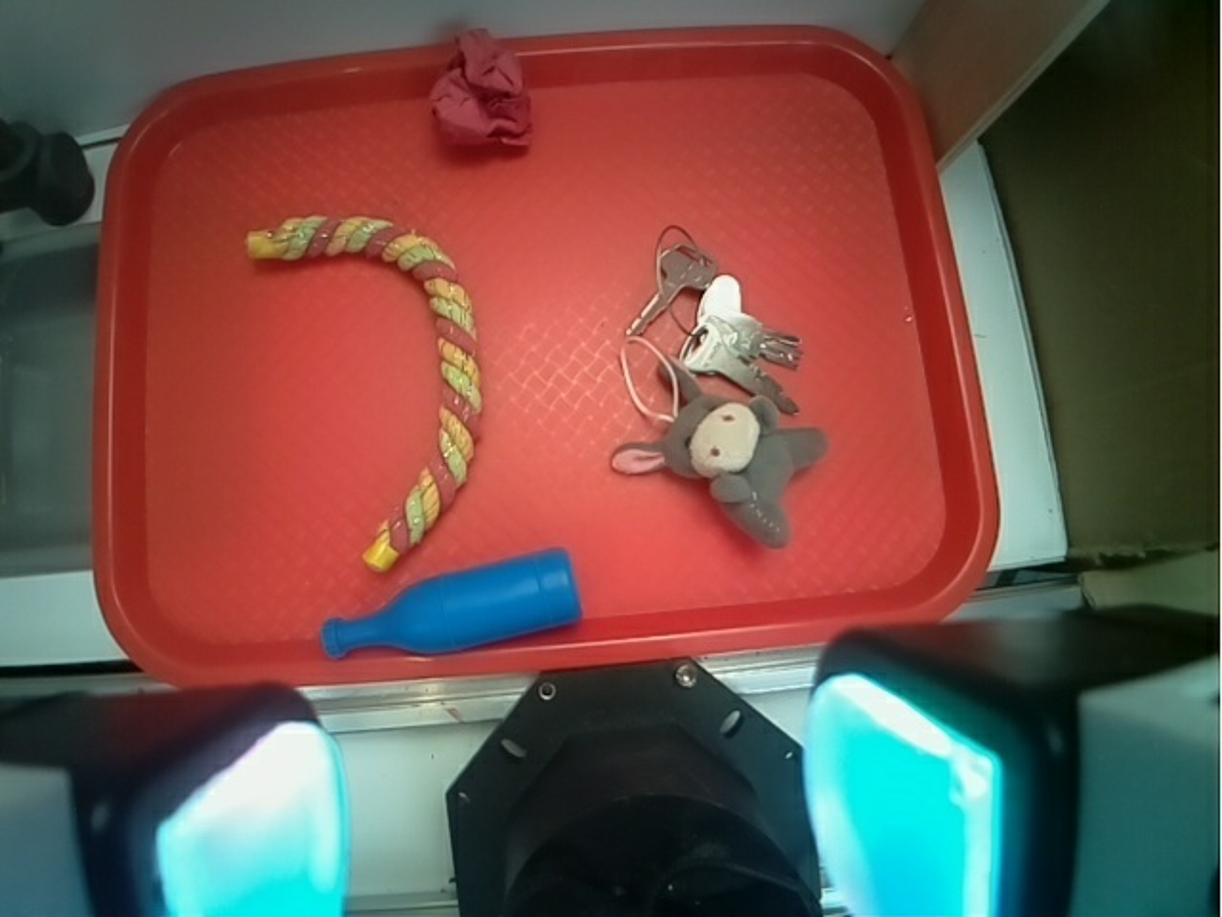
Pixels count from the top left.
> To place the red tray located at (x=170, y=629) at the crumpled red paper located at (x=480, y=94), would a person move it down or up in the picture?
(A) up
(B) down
A
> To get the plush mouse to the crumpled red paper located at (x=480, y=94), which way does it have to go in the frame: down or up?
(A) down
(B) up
B
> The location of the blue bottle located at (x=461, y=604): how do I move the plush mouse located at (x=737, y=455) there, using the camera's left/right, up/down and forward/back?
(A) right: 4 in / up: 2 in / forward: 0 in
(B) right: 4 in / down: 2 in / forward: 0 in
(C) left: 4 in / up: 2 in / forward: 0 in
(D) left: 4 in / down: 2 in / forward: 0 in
D
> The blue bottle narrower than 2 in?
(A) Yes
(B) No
A
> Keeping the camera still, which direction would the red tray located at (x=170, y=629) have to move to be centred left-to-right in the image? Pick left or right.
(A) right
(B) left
A
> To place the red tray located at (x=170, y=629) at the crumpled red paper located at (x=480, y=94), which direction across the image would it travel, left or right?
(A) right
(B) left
A
